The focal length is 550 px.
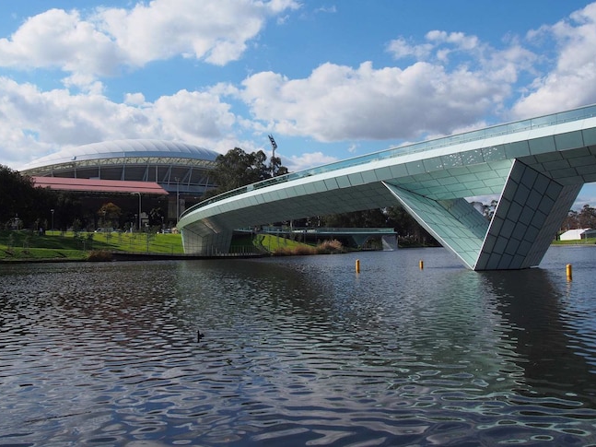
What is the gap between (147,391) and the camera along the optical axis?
9.14 metres

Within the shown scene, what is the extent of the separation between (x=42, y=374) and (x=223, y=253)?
2689 inches

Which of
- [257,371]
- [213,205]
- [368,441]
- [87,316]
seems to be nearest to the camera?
[368,441]

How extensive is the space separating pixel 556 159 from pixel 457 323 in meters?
20.7

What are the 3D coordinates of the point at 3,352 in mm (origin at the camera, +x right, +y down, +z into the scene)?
(-6924, 3029, 12667)

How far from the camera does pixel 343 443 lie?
673cm

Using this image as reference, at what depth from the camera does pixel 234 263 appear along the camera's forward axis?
200 ft

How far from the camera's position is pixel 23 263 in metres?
56.3

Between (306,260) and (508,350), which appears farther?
(306,260)

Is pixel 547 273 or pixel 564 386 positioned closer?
pixel 564 386

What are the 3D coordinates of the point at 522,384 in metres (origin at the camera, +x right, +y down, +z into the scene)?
(3.76, 2.70, 9.29)

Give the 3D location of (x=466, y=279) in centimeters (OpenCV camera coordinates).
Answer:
(960, 321, 3155)

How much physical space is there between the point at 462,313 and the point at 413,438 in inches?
454

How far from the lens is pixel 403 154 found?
38424mm

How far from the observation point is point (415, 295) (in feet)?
77.8

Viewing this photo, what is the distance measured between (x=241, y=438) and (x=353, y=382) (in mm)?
3146

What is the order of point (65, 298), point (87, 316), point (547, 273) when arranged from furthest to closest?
point (547, 273) > point (65, 298) > point (87, 316)

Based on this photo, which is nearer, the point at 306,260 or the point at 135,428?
the point at 135,428

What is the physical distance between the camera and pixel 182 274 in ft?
134

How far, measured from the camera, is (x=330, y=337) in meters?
14.0

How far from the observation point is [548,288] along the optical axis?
25667 millimetres

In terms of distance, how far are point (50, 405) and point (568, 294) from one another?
21.1 meters

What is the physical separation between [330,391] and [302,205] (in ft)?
143
